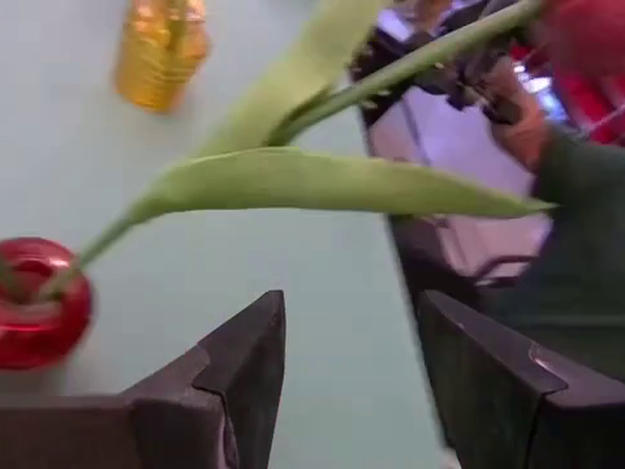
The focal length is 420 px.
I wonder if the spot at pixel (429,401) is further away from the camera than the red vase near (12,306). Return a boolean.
true
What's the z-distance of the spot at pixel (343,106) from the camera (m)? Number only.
0.101
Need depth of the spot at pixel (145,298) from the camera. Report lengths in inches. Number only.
12.1
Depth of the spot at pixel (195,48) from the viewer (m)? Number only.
0.380
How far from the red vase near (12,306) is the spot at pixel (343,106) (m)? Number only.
0.134
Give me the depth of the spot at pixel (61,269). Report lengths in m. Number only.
0.157
